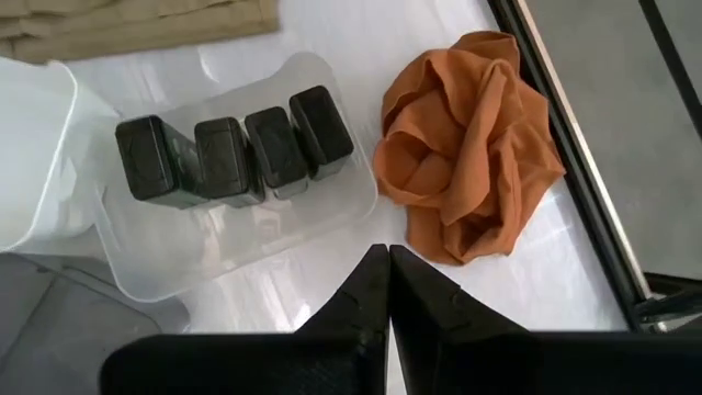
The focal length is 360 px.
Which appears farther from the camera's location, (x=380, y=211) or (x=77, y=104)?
(x=380, y=211)

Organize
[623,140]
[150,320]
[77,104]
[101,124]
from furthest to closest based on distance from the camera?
[623,140] > [150,320] > [101,124] > [77,104]

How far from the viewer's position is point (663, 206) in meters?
1.402

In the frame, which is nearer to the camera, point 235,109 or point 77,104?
point 77,104

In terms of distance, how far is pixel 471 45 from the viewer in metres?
0.337

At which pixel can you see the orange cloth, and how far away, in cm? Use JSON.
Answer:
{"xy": [466, 143], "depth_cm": 30.2}

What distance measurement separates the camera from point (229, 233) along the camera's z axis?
1.095 ft

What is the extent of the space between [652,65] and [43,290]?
1977mm

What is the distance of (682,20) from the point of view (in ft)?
4.892

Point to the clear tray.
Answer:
[328, 214]

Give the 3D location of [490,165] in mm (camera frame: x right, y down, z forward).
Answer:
(123, -32, 327)

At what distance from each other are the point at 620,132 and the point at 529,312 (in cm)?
140.0

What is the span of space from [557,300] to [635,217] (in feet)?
4.366

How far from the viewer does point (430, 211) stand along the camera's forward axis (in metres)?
0.348

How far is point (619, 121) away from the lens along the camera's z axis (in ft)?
4.613

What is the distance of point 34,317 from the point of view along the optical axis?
30.4 centimetres

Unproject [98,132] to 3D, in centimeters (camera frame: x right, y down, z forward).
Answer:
(-19.9, -5.2, 27.2)

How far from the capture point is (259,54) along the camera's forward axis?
1.160 ft

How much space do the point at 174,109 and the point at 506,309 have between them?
1.259 ft
